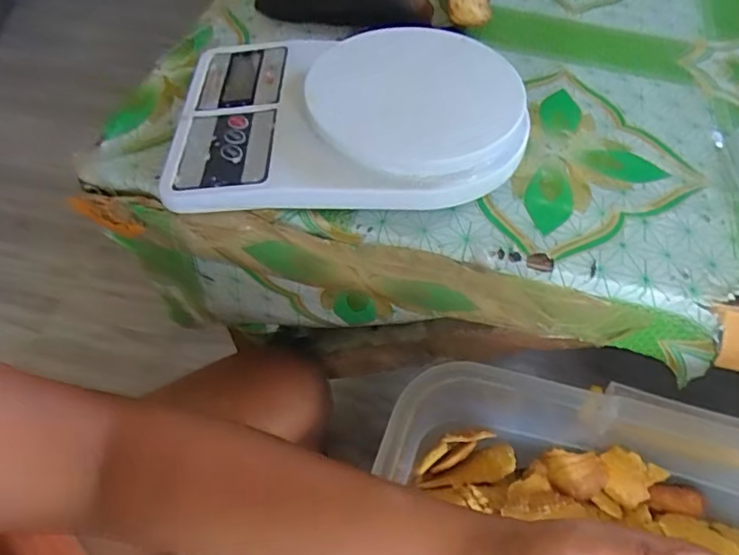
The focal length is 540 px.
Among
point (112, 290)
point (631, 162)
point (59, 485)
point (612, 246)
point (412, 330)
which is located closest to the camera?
point (59, 485)

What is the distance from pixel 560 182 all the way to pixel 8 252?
3.815 feet

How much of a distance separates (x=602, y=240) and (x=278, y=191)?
19.3 cm

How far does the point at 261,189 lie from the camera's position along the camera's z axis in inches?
12.32

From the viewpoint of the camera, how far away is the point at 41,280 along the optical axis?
1106 mm

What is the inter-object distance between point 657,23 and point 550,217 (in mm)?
289

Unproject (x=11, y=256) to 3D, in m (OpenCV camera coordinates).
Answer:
(-0.721, -0.042, 1.134)

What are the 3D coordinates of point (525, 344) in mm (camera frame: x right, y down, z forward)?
(122, 52, 416)

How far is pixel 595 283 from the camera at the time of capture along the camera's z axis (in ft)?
1.00

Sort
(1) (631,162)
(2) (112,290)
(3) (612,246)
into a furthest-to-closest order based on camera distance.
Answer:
(2) (112,290) > (1) (631,162) > (3) (612,246)

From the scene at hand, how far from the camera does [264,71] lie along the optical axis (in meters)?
0.39

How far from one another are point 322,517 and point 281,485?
1.14 inches

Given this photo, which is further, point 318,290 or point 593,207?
point 318,290

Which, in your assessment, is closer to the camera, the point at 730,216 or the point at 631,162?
the point at 730,216

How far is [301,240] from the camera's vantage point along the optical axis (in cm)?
33.9

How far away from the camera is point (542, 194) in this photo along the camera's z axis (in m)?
0.34

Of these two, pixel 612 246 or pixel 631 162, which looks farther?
pixel 631 162

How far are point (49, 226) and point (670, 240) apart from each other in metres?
1.26

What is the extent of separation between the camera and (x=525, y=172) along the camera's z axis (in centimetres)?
35.5

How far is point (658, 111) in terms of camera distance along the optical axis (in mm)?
398

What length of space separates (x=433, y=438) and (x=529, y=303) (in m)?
0.17

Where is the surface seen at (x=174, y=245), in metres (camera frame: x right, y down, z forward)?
(-0.131, -0.021, 0.373)

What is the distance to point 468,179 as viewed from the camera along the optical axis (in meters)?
0.32
